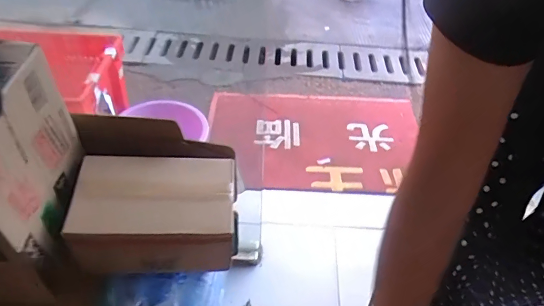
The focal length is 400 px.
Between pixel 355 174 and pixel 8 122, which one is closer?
pixel 8 122

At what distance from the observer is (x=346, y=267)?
3.708 feet

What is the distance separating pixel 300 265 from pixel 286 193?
0.24 m

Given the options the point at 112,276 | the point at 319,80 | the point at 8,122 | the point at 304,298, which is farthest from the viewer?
the point at 319,80

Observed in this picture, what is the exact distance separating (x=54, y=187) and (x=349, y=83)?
1687 millimetres

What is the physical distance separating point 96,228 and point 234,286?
476 mm

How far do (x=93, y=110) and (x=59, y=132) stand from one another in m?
0.79

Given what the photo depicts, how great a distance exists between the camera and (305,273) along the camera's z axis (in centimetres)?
110.3

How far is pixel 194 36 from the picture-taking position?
269.2 centimetres

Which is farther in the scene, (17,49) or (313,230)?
(313,230)

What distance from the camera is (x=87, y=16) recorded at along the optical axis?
237.7cm

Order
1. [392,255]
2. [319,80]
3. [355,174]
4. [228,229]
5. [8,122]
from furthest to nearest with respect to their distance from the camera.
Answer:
[319,80] > [355,174] > [228,229] > [8,122] > [392,255]

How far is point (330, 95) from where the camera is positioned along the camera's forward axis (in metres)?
2.00

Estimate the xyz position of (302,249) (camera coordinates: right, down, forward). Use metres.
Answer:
(0.086, 0.275, 1.136)

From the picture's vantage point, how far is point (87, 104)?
4.442 feet

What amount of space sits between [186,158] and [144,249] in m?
0.18

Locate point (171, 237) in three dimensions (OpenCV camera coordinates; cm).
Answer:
(-16.4, 13.7, 66.3)

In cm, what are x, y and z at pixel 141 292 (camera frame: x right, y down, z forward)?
(-24.7, 26.6, 77.5)

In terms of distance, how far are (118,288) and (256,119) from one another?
3.511ft

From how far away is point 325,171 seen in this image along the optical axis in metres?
1.54

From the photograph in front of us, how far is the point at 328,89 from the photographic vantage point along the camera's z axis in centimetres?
208.6

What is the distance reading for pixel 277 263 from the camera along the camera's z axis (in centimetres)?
109.4
